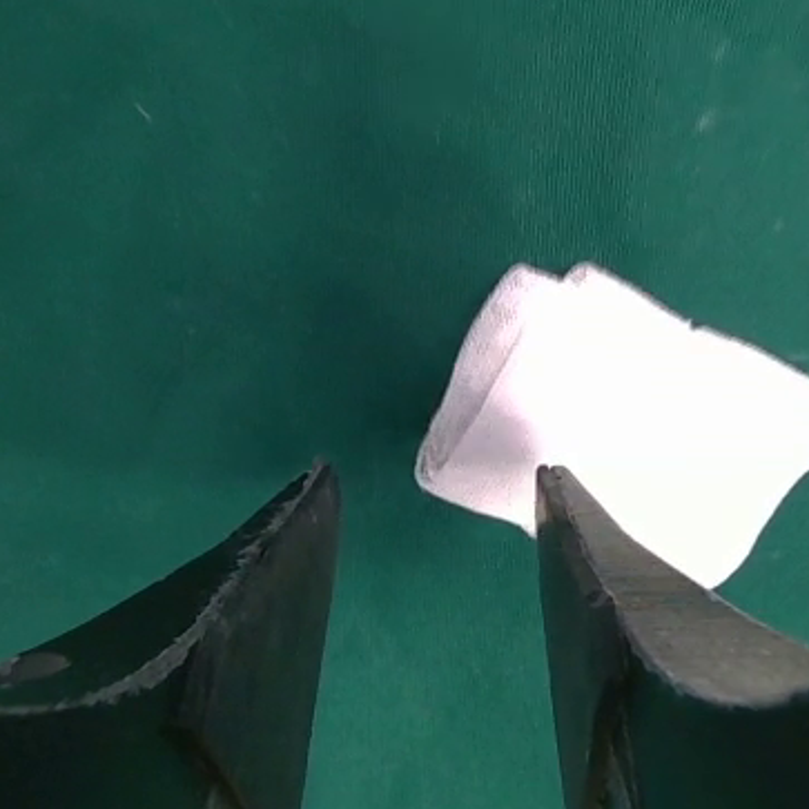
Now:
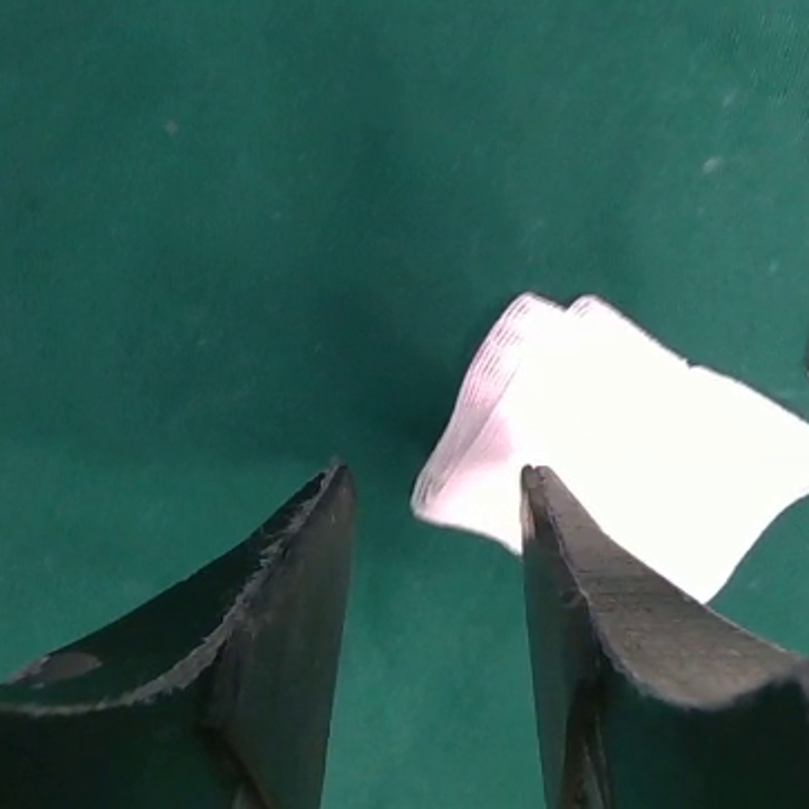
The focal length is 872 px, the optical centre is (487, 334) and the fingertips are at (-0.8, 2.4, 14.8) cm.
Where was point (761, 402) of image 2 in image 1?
[771, 365]
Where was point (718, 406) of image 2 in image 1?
[726, 373]
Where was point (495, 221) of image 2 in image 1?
[483, 191]
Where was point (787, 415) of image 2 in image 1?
[800, 378]
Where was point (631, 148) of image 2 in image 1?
[624, 100]
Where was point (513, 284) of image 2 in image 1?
[506, 255]
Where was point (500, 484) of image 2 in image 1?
[505, 461]
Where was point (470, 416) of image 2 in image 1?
[468, 391]
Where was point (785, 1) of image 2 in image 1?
out of view
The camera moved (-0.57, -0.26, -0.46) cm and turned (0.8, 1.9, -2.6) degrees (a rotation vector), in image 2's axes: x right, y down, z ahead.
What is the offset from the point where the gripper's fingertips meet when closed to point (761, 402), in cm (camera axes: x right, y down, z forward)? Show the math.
Match in image 1: (771, 365)
Lens distortion: small
Without the rotation = (771, 365) rotated by (-0.8, -1.9, 2.6) degrees = (738, 389)
Shift in x = 738 - 761 = -23 px
Pixels from centre = 738 - 487 = 251 px
Depth = (focal length * move right - pixels from centre * move ahead) / shift = (872 * (-0.57) - 251 * (-0.46)) / (-23) = (-497.04 - (-115.46)) / (-23) = -381.58 / (-23) = 16.6 cm
Right of the camera = (x - centre x) * depth / focal length = (761 - 487) * 16.6 / 872 = 5.2 cm
Down from the camera = (y - centre y) * depth / focal length = (402 - 334) * 16.6 / 872 = 1.3 cm
From the fingertips = (right, down, depth) - fingertips = (5.2, 1.3, 16.6) - (-0.8, 2.4, 14.8) = (6.0, -1.1, 1.8) cm
Between the fingers? no
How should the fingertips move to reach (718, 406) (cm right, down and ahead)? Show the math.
Match in image 1: (726, 373)
Lens distortion: small
Without the rotation = (726, 373) rotated by (-0.8, -1.9, 2.6) degrees = (693, 395)
Shift in x = 693 - 718 = -25 px
Pixels from centre = 693 - 487 = 206 px
Depth = (focal length * move right - pixels from centre * move ahead) / shift = (872 * (-0.57) - 206 * (-0.46)) / (-25) = (-497.04 - (-94.76)) / (-25) = -402.28 / (-25) = 16.1 cm
Right of the camera = (x - centre x) * depth / focal length = (718 - 487) * 16.1 / 872 = 4.3 cm
Down from the camera = (y - centre y) * depth / focal length = (406 - 334) * 16.1 / 872 = 1.3 cm
From the fingertips = (right, down, depth) - fingertips = (4.3, 1.3, 16.1) - (-0.8, 2.4, 14.8) = (5.1, -1.1, 1.3) cm
Between the fingers? no
